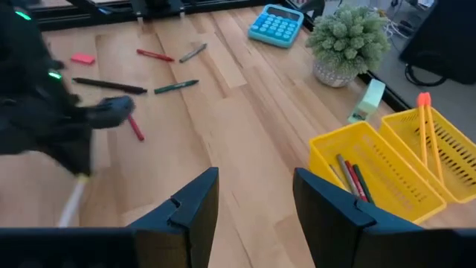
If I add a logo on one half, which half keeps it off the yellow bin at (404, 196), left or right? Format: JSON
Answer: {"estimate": "left"}
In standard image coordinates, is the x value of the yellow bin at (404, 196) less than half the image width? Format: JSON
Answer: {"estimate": "no"}
